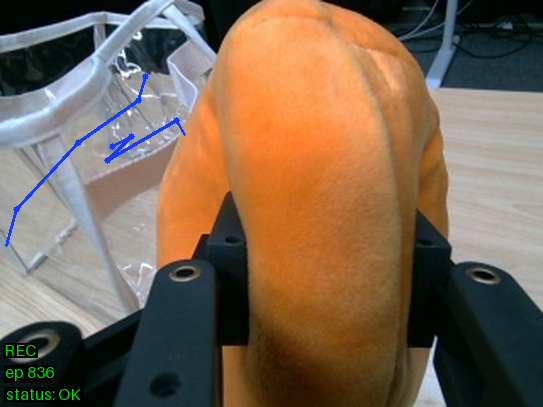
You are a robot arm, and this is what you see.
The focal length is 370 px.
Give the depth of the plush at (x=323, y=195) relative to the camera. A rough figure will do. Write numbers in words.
Seven centimetres
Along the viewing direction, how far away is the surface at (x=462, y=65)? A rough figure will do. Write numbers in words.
One hundred fifty-seven centimetres
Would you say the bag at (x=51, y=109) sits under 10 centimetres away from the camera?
No
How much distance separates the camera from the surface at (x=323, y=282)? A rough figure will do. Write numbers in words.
Seven centimetres
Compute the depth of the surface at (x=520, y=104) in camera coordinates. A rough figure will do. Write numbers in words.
Thirty-nine centimetres
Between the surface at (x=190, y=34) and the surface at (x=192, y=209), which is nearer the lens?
The surface at (x=192, y=209)
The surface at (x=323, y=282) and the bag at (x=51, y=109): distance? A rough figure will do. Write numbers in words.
Fourteen centimetres
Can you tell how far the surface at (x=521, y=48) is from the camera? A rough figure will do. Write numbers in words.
One hundred fifty-seven centimetres
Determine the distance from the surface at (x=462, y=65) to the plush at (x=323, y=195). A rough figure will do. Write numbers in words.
One hundred eighty-two centimetres
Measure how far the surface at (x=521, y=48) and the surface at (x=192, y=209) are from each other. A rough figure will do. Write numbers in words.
One hundred ninety-six centimetres
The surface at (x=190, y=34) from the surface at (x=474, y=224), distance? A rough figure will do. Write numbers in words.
Twenty-seven centimetres
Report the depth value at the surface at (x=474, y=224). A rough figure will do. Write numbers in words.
Thirty centimetres
